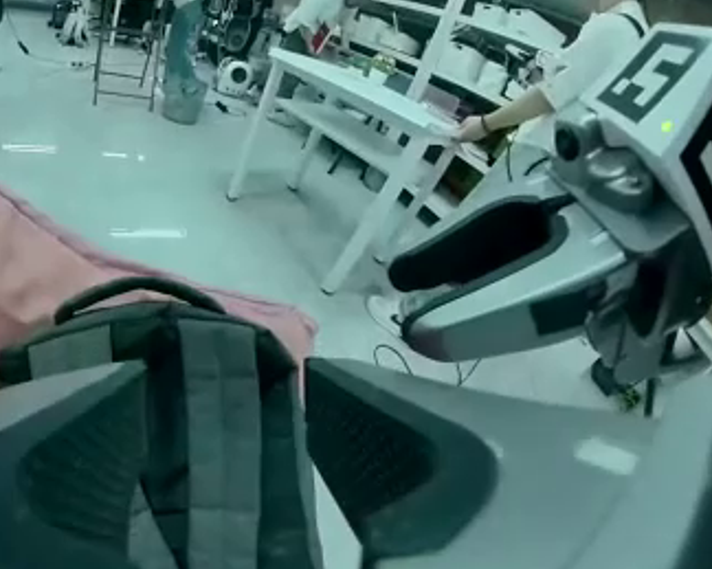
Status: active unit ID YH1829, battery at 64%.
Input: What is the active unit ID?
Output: The active unit ID is YH1829.
Input: Tell me the distance from the viewpoint to the backpack at 194,387. In inches, please. Return JSON.
Output: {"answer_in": 10.5}
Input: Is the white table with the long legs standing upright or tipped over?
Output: It is standing upright.
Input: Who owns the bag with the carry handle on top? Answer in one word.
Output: Unknown
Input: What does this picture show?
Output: A dark backpack sits between gripper fingers in front of a pink surface, with another gripper, a white table, shelves and people in a cluttered workroom beyond.
